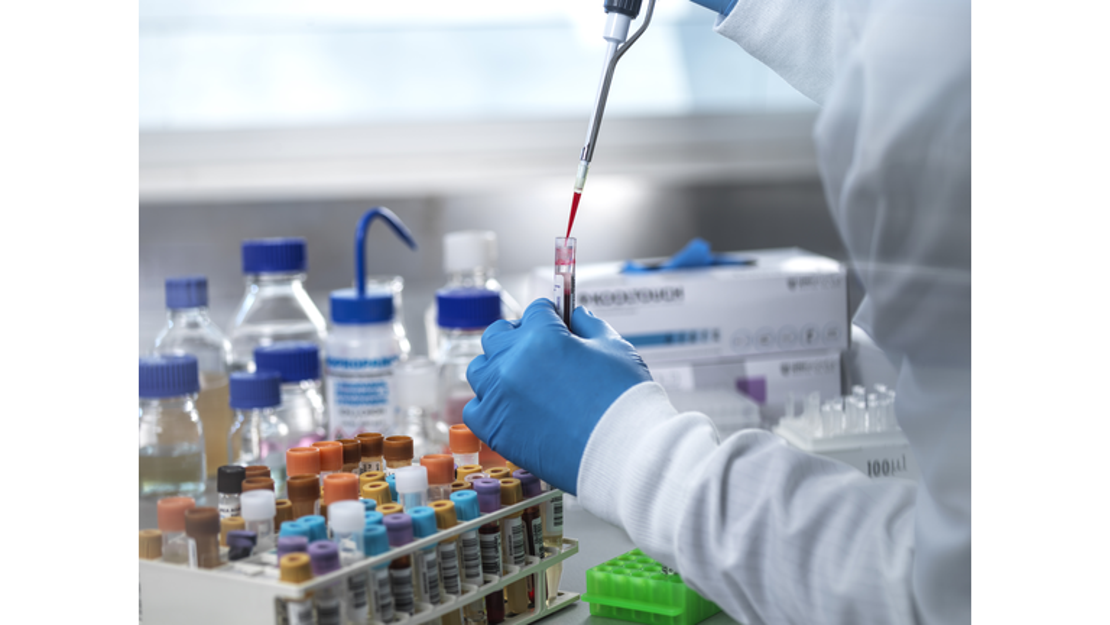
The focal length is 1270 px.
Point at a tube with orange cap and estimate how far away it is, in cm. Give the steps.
Position in the image: (513, 544)
Endpoints: (510, 478), (519, 614)
Size in the image = √((519 − 510)² + (614 − 478)²) = 136 px
Real size ≈ 8.8 cm
Depth = focal length × real size ÷ size in the image = 1270 × 8.8 ÷ 136 = 82.2 cm
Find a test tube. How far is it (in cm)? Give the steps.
Position in the image: (492, 544)
Endpoints: (487, 479), (496, 624)
Size in the image = √((496 − 487)² + (624 − 479)²) = 145 px
Real size ≈ 9.2 cm
Depth = focal length × real size ÷ size in the image = 1270 × 9.2 ÷ 145 = 80.6 cm
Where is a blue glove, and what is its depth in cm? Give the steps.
Position in the image: (548, 388)
Endpoints: (499, 453), (599, 319)
Size in the image = √((599 − 499)² + (453 − 319)²) = 167 px
Real size ≈ 10.8 cm
Depth = focal length × real size ÷ size in the image = 1270 × 10.8 ÷ 167 = 82.1 cm
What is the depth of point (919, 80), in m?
0.713
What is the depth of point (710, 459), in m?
0.748
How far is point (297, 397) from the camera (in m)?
1.160
